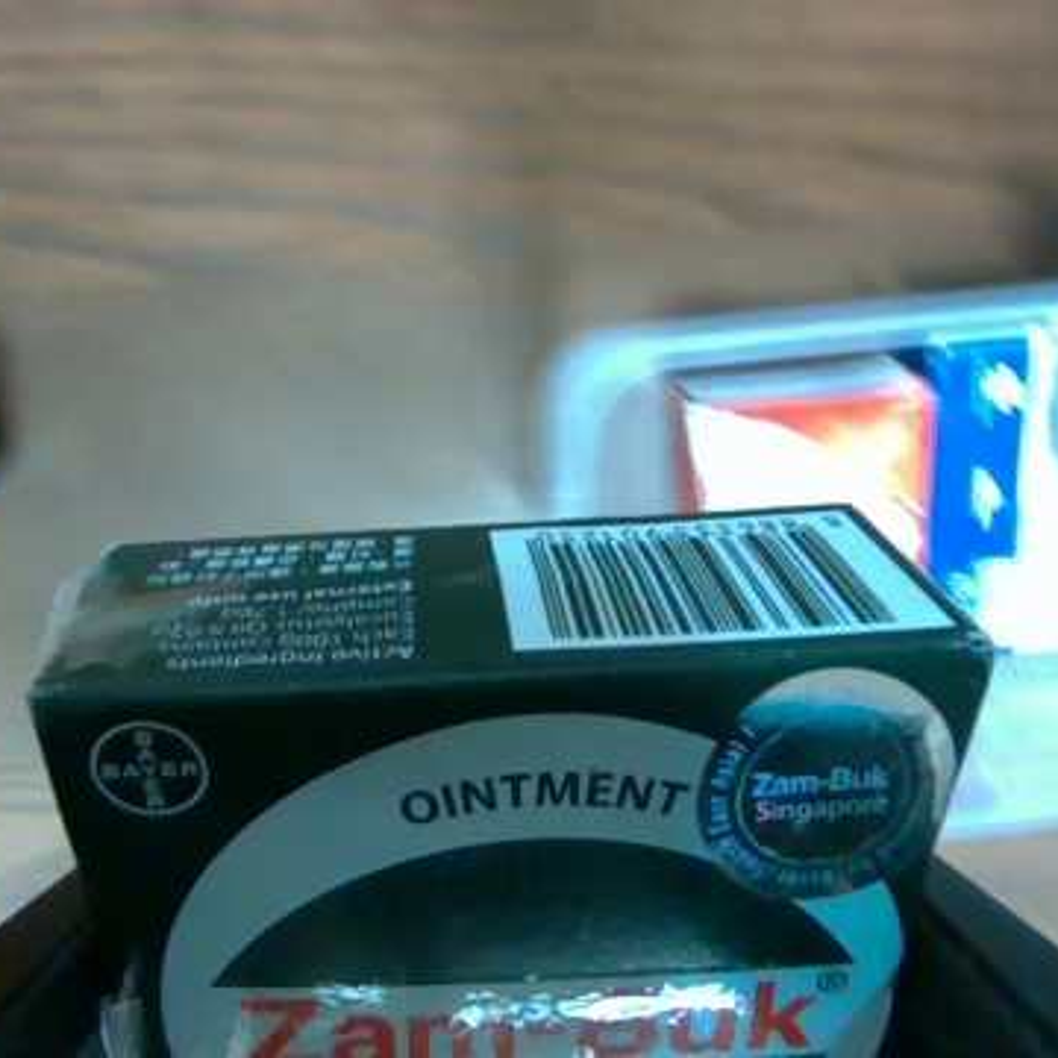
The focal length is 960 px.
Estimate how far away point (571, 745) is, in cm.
6.0
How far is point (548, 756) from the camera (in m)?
0.061
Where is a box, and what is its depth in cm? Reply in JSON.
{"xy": [506, 777], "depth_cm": 6.1}
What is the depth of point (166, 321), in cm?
29.1
